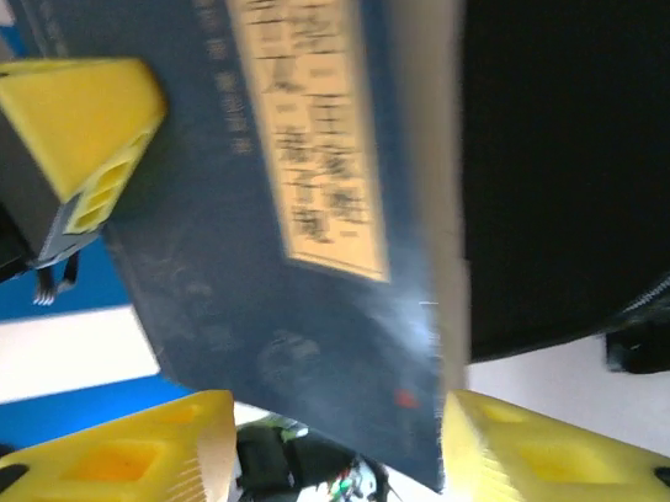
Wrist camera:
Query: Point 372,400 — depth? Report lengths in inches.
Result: 5.7 in
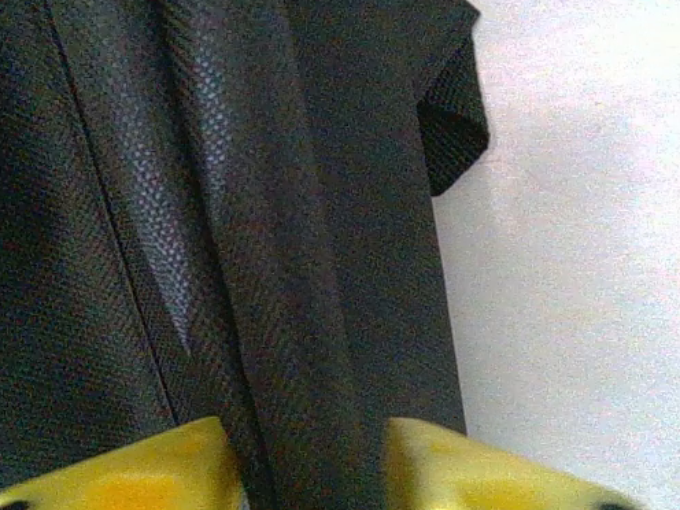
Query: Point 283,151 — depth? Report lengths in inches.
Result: 2.9 in
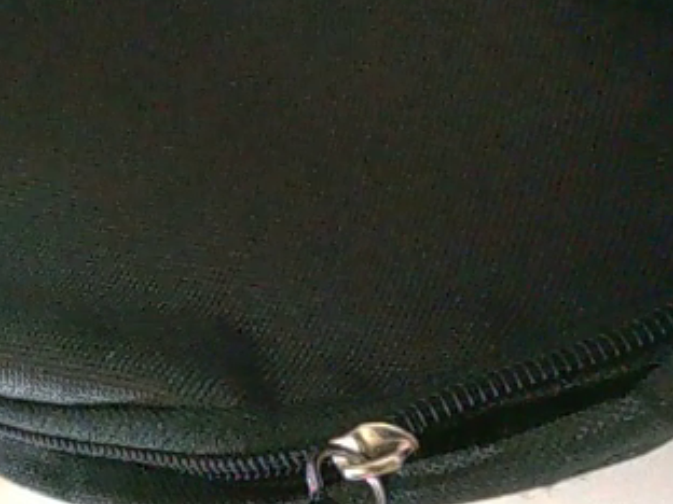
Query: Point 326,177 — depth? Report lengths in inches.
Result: 6.1 in
